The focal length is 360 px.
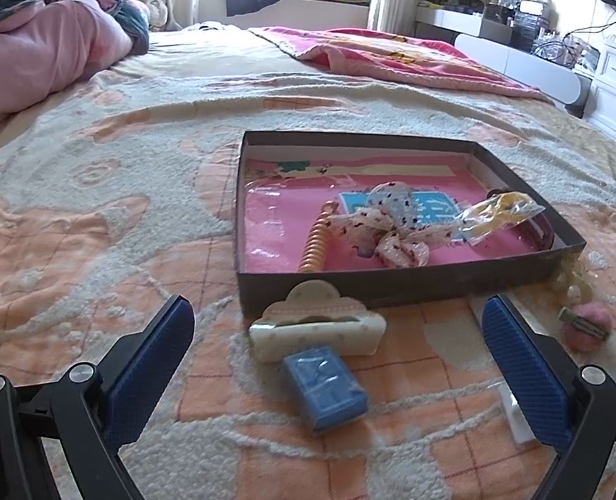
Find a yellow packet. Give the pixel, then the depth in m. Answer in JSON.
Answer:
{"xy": [501, 211], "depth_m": 0.299}

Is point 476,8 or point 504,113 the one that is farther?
point 476,8

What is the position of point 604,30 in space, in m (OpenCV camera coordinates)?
(1.657, -1.169, 1.165)

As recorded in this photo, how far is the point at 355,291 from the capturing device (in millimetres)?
223

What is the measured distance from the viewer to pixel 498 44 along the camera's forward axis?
5.523 feet

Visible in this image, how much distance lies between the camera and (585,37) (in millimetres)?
1317

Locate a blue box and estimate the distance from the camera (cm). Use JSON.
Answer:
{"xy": [325, 389], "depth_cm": 16.5}

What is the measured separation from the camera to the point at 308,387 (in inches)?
6.51

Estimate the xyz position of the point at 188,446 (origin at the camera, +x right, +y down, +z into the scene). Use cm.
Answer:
(-6.0, 9.9, 15.0)

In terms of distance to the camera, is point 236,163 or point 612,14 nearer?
point 236,163

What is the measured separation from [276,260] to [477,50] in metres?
2.35

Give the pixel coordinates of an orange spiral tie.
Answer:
[316,242]

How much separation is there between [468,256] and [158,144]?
39.2 centimetres

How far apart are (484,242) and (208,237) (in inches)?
9.79

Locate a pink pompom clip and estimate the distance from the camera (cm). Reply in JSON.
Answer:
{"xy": [587, 323], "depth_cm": 19.6}

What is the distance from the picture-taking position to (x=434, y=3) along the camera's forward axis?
2.35 metres

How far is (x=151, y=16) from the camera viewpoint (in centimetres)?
166.3

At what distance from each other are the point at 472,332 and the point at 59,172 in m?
0.47

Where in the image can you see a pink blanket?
(394, 58)

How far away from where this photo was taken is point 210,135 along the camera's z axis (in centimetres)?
45.6

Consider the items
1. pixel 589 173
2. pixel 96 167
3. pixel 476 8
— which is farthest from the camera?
pixel 476 8

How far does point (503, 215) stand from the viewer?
29.5 cm

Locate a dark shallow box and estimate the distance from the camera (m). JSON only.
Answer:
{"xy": [394, 283], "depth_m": 0.225}
